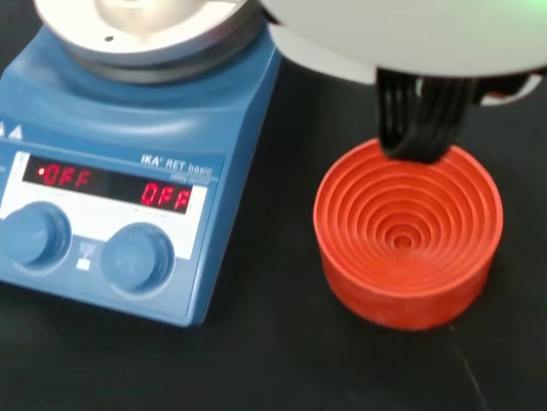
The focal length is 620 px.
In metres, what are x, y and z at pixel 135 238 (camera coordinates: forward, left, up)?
(0.344, 0.075, -0.018)

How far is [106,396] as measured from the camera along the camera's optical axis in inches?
13.84

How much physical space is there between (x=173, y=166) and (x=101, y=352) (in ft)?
0.37

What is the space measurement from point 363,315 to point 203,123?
5.54 inches

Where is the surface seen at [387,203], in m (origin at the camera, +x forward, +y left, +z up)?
(0.355, -0.065, 0.001)

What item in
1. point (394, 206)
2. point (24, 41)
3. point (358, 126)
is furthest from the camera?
point (24, 41)

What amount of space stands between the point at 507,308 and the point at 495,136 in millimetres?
113

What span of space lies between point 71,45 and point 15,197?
0.311 ft

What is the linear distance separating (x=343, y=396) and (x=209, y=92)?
187mm

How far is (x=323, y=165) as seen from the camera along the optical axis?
0.40 m

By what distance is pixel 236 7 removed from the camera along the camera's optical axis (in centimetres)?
35.3

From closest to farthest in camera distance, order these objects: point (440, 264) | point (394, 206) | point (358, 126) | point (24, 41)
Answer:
point (440, 264)
point (394, 206)
point (358, 126)
point (24, 41)

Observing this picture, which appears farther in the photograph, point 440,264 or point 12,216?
point 12,216

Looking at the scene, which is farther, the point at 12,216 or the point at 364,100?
the point at 364,100

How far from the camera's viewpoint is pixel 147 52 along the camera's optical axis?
1.147ft

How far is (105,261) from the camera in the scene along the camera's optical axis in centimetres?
34.6

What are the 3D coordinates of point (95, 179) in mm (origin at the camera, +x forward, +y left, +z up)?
(366, 102, 15)

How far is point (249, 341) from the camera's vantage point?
0.35 meters

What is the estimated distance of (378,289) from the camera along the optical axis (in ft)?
1.02

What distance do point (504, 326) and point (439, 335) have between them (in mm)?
34

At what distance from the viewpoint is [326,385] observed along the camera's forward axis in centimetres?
33.0

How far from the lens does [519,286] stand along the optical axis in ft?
1.10

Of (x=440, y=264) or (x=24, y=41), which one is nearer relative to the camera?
(x=440, y=264)
